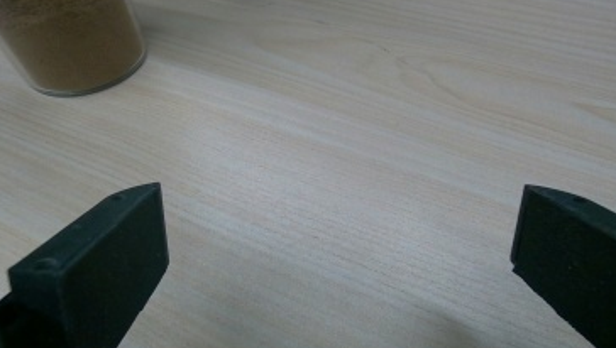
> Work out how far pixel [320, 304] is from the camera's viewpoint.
11.6 cm
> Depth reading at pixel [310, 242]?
12.9 cm
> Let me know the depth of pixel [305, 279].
12.1 cm
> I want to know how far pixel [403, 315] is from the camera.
11.4 cm
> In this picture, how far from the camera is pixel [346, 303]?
11.6 cm
